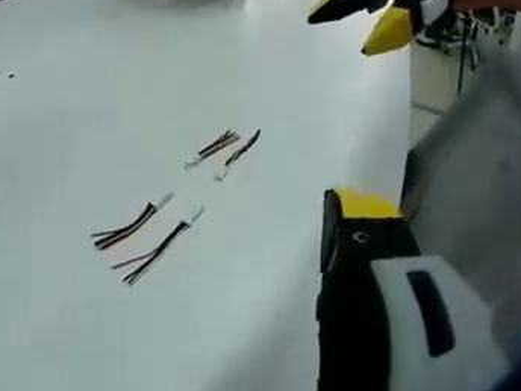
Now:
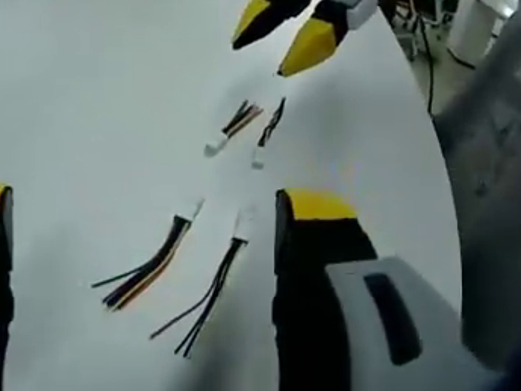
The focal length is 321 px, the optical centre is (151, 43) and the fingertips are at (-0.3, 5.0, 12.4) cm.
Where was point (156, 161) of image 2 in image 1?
[150, 169]
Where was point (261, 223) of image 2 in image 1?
[205, 217]
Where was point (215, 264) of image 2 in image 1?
[164, 236]
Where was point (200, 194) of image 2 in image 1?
[171, 193]
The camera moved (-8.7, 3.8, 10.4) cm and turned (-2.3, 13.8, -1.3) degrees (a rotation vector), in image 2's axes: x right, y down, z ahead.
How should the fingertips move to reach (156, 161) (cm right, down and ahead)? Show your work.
Same point in image 1: (150, 169)
Lens distortion: small
Corrected for the turn = (150, 169) rotated by (2.3, -13.8, 1.3) degrees = (69, 157)
Shift in x = 69 - 156 = -87 px
Pixels from centre = 69 - 151 = -82 px
Depth = (focal length · move right - pixels from centre · move ahead) / shift = (321 · (-8.7) - (-82) · 10.4) / (-87) = (-2792.7 - (-852.8)) / (-87) = -1939.9 / (-87) = 22.3 cm
Right of the camera ≈ 0.4 cm
Down from the camera ≈ 8.6 cm
Offset = (right, down, depth) - fingertips = (0.4, 8.6, 22.3) - (-0.3, 5.0, 12.4) = (0.7, 3.6, 9.9) cm
Between the fingers? no
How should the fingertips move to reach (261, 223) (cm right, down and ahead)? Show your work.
Same point in image 1: (205, 217)
Lens distortion: too large to triangulate
Depth ≈ 16.7 cm
Right of the camera ≈ 6.8 cm
Down from the camera ≈ 11.1 cm
Offset = (right, down, depth) - fingertips = (6.8, 11.1, 16.7) - (-0.3, 5.0, 12.4) = (7.1, 6.1, 4.3) cm
Between the fingers? no
